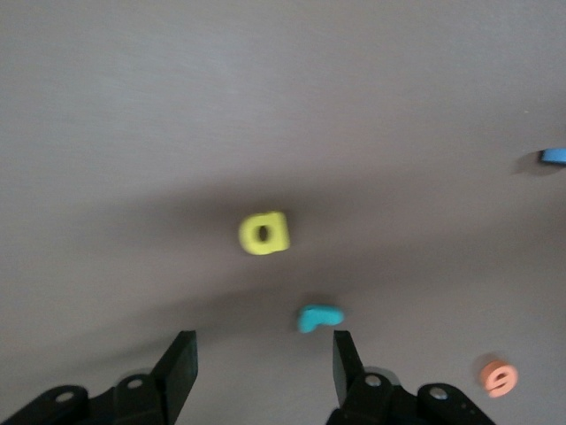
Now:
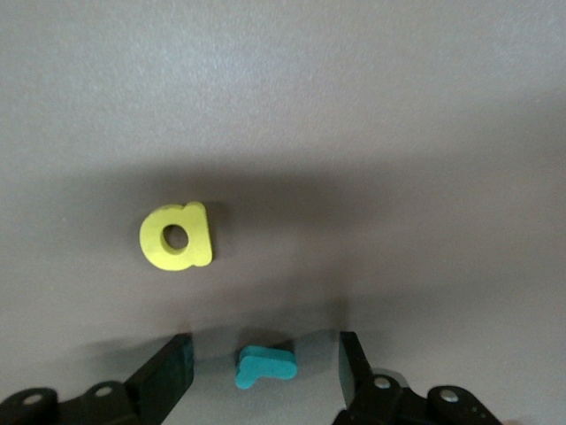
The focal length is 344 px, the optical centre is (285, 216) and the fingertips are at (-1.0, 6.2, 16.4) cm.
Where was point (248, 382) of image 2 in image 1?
[309, 327]
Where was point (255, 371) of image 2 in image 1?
[313, 320]
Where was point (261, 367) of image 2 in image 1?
[318, 317]
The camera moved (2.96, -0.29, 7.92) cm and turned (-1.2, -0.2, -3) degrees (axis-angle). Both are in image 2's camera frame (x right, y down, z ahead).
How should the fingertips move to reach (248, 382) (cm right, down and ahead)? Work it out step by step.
Match in image 1: (309, 327)
Lens distortion: small
With the camera's turn undone = (309, 327) rotated by (1.2, 0.2, 3) degrees = (304, 320)
Shift in y = 320 - 382 = -62 px
Pixels from centre = 320 - 216 = 104 px
Depth = (focal length * move down - pixels from centre * move ahead) / shift = (344 * (-0.29) - 104 * 7.92) / (-62) = (-99.76 - 823.68) / (-62) = -923.44 / (-62) = 14.9 cm
Right of the camera = (x - centre x) * depth / focal length = (248 - 285) * 14.9 / 344 = -1.6 cm
Down from the camera = (y - centre y) * depth / focal length = (382 - 216) * 14.9 / 344 = 7.2 cm
From the fingertips = (right, down, depth) - fingertips = (-1.6, 7.2, 14.9) - (-1.0, 6.2, 16.4) = (-0.6, 1.0, -1.5) cm
Between the fingers? yes
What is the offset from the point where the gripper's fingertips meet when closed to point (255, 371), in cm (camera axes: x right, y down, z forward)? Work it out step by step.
Match in image 1: (313, 320)
Lens distortion: small
With the camera's turn undone = (313, 320) rotated by (1.2, 0.2, 3) degrees = (309, 314)
Shift in y = 314 - 371 = -57 px
Pixels from centre = 314 - 216 = 98 px
Depth = (focal length * move down - pixels from centre * move ahead) / shift = (344 * (-0.29) - 98 * 7.92) / (-57) = (-99.76 - 776.16) / (-57) = -875.92 / (-57) = 15.4 cm
Right of the camera = (x - centre x) * depth / focal length = (255 - 285) * 15.4 / 344 = -1.3 cm
Down from the camera = (y - centre y) * depth / focal length = (371 - 216) * 15.4 / 344 = 6.9 cm
From the fingertips = (right, down, depth) - fingertips = (-1.3, 6.9, 15.4) - (-1.0, 6.2, 16.4) = (-0.3, 0.7, -1.0) cm
Between the fingers? yes
